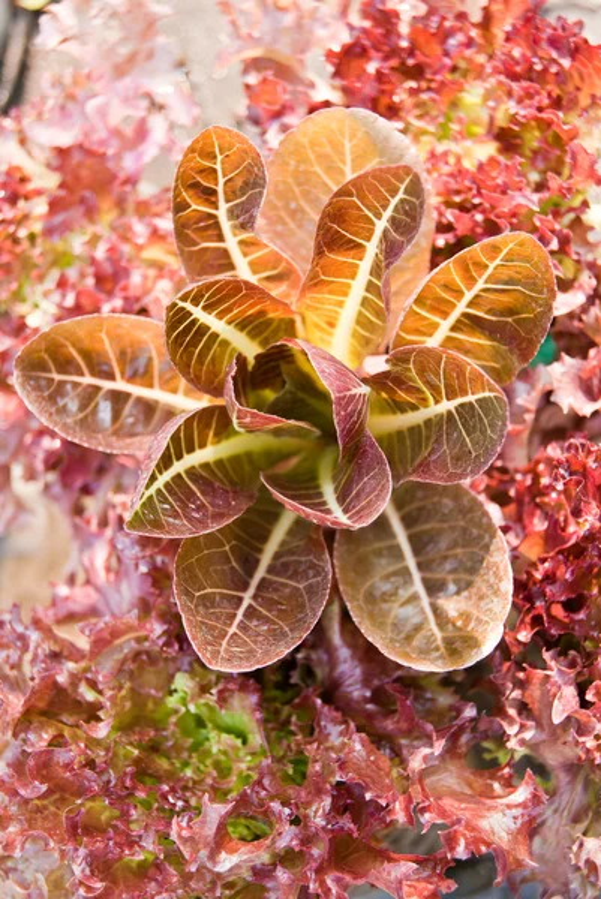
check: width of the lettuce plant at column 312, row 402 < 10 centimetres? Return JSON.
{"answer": false}
